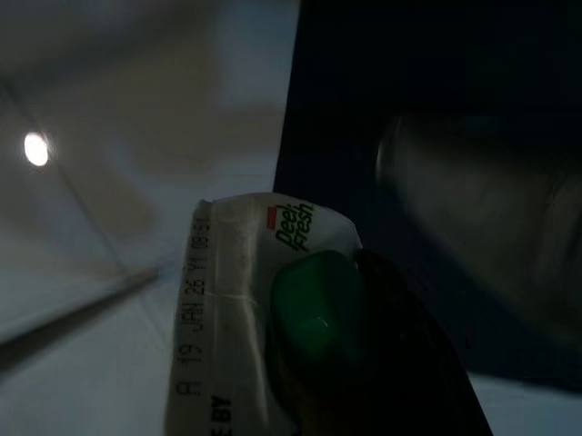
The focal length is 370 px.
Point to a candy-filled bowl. There isn't a candy-filled bowl in this view.
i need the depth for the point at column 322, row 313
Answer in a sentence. The depth is 74 mm.
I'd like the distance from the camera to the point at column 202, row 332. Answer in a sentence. I'd estimate 76 mm.
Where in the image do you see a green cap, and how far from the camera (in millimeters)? column 314, row 308, 74 mm
